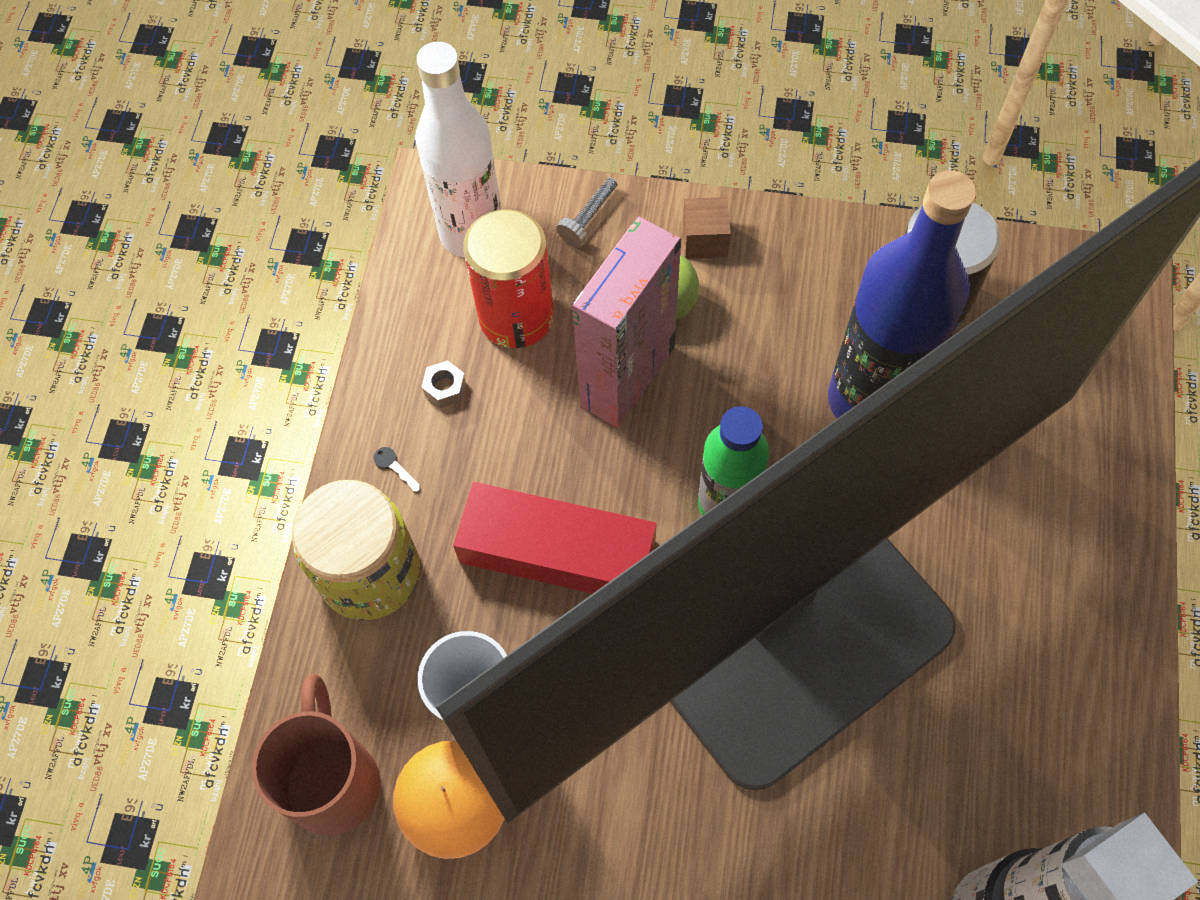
Operator: How far does the camera sit from the bottle at (906, 296)?
Robot: 91.0 centimetres
Operator: Distance of the point at (598, 357) from the lens?
Robot: 100.6 centimetres
Operator: what depth is the box at (627, 320) at
Robot: 96.2 centimetres
